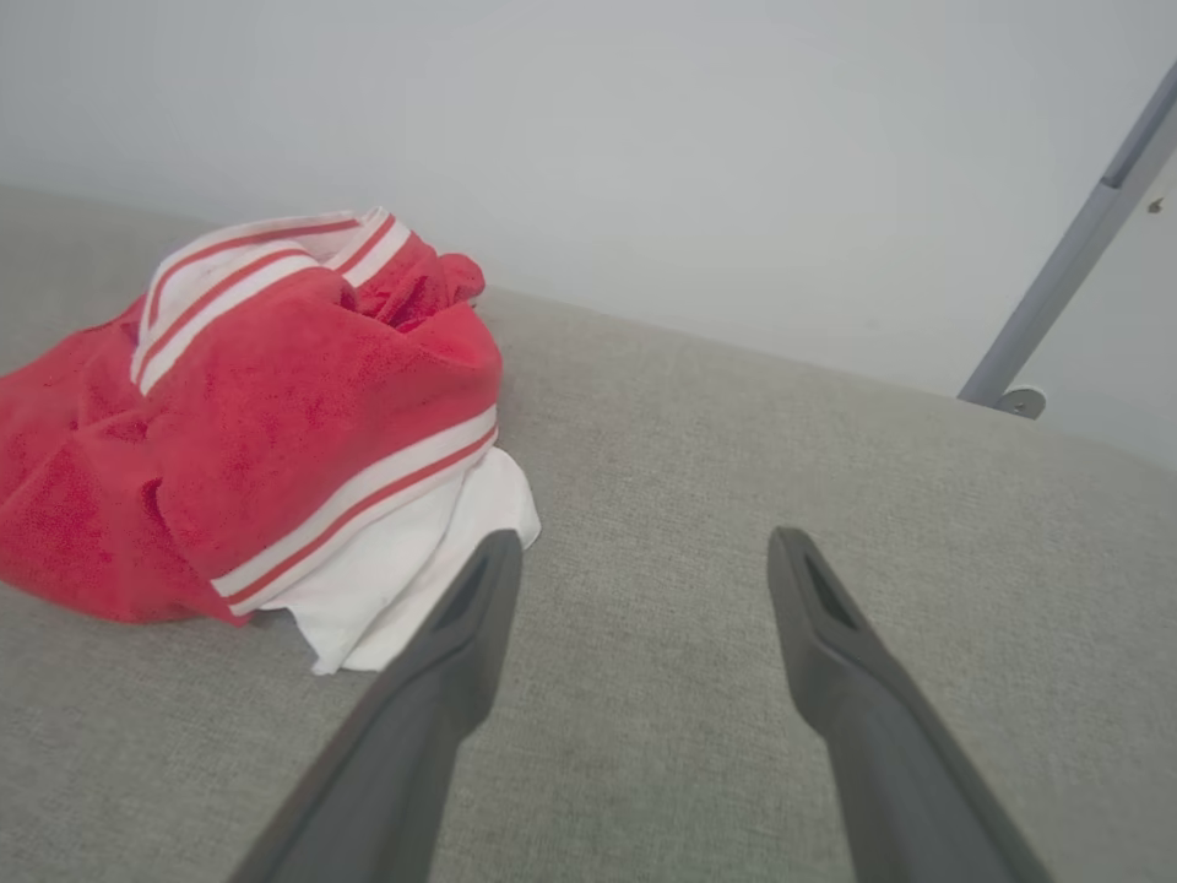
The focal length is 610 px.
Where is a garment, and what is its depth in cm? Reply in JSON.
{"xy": [171, 467], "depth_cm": 17.6}
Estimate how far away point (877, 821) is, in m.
0.063
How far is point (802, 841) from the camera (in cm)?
18.5
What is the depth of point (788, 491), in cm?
28.7
